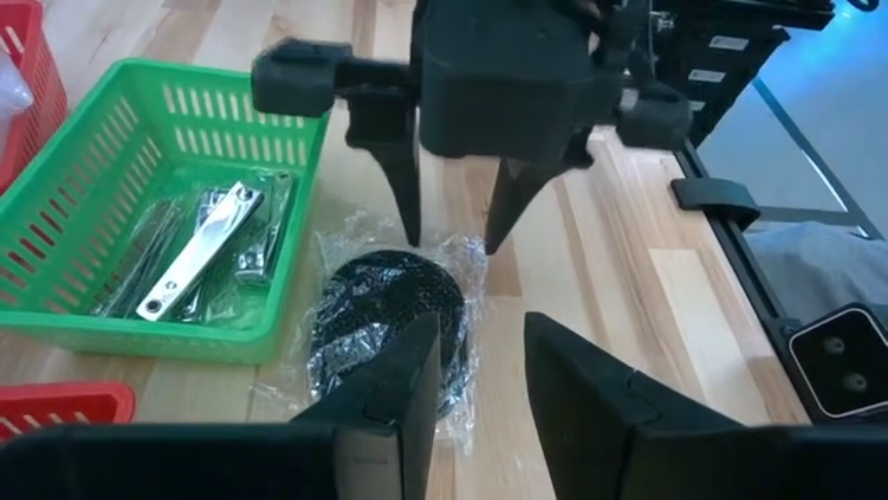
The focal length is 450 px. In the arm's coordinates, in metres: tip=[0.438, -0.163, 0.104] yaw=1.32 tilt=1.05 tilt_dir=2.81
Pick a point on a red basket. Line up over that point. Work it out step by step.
Red basket: at (35, 124)
Going straight down, the gripper lands at: (439, 461)
Gap right in the image ≈ -0.206 m
Gap up in the image ≈ 0.133 m
Image right, in the arm's axes = (cos(yaw), sin(yaw)) = (cos(1.32), sin(1.32)) = (0.248, 0.969)
Image up, in the arm's axes = (-sin(yaw), cos(yaw)) = (-0.969, 0.248)
Move = gap right · image right + gap up · image up = -0.206 · (0.248, 0.969) + 0.133 · (-0.969, 0.248) = (-0.180, -0.167) m
Goal = tip + move = (0.438, -0.163) + (-0.180, -0.167) = (0.258, -0.330) m
Length of the move = √((-0.180)² + (-0.167)²) = 0.246 m
Lined up before the move (within 0.02 m)? 0.246 ≥ 0.02, so no
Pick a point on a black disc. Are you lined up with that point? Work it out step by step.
Black disc: at (390, 286)
Going straight down, the gripper lands at: (439, 461)
Gap right in the image ≈ -0.028 m
Gap up in the image ≈ 0.082 m
Image right, in the arm's axes = (cos(yaw), sin(yaw)) = (cos(1.32), sin(1.32)) = (0.248, 0.969)
Image up, in the arm's axes = (-sin(yaw), cos(yaw)) = (-0.969, 0.248)
Move = gap right · image right + gap up · image up = -0.028 · (0.248, 0.969) + 0.082 · (-0.969, 0.248) = (-0.086, -0.007) m
Goal = tip + move = (0.438, -0.163) + (-0.086, -0.007) = (0.352, -0.170) m
Length of the move = √((-0.086)² + (-0.007)²) = 0.086 m
Lined up (within 0.02 m)? 0.086 ≥ 0.02, so no
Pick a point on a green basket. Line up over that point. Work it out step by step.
Green basket: at (164, 129)
Going straight down, the gripper lands at: (439, 461)
Gap right in the image ≈ -0.163 m
Gap up in the image ≈ 0.163 m
Image right, in the arm's axes = (cos(yaw), sin(yaw)) = (cos(1.32), sin(1.32)) = (0.248, 0.969)
Image up, in the arm's axes = (-sin(yaw), cos(yaw)) = (-0.969, 0.248)
Move = gap right · image right + gap up · image up = -0.163 · (0.248, 0.969) + 0.163 · (-0.969, 0.248) = (-0.198, -0.118) m
Goal = tip + move = (0.438, -0.163) + (-0.198, -0.118) = (0.240, -0.281) m
Length of the move = √((-0.198)² + (-0.118)²) = 0.230 m
Lined up before the move (within 0.02 m)? 0.230 ≥ 0.02, so no
